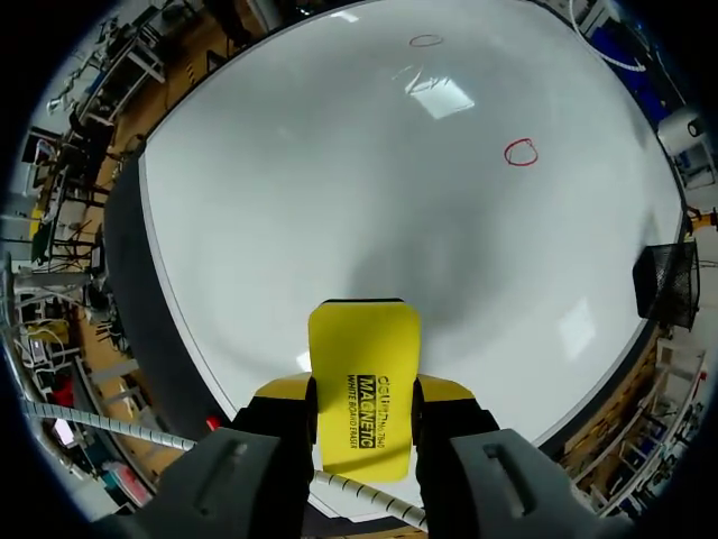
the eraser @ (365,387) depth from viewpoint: 9 cm
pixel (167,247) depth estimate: 18 cm
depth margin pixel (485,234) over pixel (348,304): 6 cm
